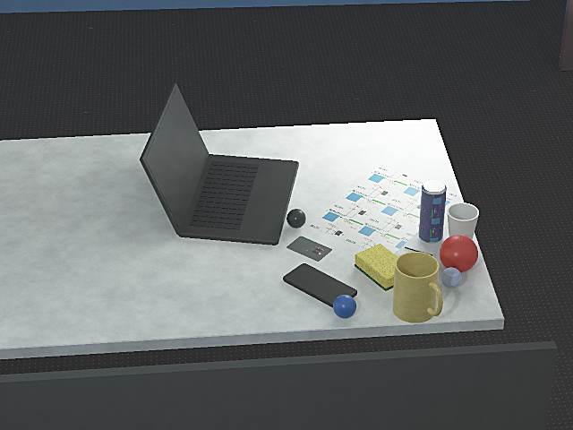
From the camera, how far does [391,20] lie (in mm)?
5446

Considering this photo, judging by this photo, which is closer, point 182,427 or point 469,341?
point 182,427

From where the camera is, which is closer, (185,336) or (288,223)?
(185,336)

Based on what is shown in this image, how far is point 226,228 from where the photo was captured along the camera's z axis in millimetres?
2989

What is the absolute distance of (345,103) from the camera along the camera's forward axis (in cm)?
491.2

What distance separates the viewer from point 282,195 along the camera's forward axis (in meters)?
3.09

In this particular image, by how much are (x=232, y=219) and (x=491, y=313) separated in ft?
2.04

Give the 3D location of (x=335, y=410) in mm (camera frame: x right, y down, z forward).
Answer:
(87, 349, 2439)

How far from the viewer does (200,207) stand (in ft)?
10.02

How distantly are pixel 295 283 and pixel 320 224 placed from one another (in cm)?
22.9

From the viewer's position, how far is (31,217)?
304.8 cm

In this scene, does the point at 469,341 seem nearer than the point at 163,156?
No

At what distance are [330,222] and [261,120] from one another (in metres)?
1.83

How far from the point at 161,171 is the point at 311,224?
350 millimetres

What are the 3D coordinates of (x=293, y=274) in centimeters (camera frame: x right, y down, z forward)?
(1.4, 12.4, 286.0)

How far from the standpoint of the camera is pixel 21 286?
2844 mm

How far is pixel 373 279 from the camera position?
2.85 metres

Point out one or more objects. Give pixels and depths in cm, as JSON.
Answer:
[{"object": "cup", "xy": [462, 219], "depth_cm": 296.4}]
